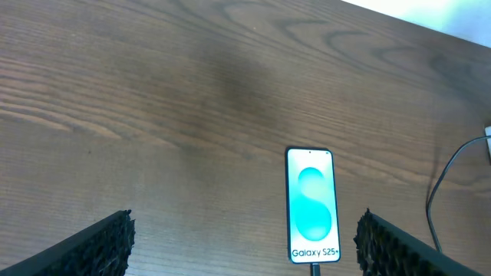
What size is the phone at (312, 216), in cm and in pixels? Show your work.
Actual span ≈ 15.8 cm
Opposite edges: (309, 148), (315, 262)
Span in the image = √((315 − 309)² + (262 − 148)²) = 114 px
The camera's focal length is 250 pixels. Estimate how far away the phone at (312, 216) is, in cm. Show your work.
Depth = focal length × actual span ÷ span in the image = 250 × 15.8 ÷ 114 = 34.6 cm
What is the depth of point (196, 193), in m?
0.33
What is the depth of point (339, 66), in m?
0.45
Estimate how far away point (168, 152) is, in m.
0.33
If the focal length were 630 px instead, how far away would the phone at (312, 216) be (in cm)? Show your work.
Depth = focal length × actual span ÷ span in the image = 630 × 15.8 ÷ 114 = 87.3 cm
